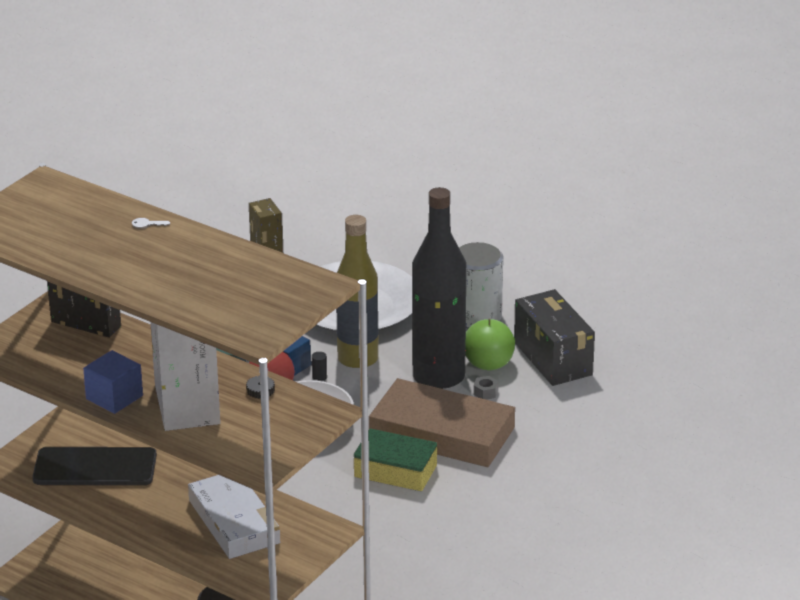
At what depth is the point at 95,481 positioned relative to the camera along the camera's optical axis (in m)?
2.94

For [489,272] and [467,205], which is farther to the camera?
[467,205]

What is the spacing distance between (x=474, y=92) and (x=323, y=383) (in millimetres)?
938

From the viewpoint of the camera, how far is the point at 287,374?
3.38 m

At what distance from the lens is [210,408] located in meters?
2.74

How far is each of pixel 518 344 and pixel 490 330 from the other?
3.65 inches

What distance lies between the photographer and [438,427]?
3.28 m

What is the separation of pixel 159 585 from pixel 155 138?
3.832 feet

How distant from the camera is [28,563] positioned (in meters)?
3.09

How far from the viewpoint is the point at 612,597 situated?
304.2 cm

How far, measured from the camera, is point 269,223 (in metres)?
3.46

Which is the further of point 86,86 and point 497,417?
point 86,86

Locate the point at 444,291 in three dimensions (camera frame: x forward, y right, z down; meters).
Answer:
(3.333, 0.061, -0.012)

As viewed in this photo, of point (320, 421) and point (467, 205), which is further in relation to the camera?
point (467, 205)

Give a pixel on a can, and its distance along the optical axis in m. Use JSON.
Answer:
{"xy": [483, 282], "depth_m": 3.499}

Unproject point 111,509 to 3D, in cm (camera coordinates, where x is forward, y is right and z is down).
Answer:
(290.3, -34.7, 25.2)

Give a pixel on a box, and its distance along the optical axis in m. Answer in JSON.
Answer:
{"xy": [445, 420], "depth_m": 3.297}

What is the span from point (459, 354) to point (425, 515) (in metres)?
0.31

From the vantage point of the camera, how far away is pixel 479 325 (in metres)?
3.44
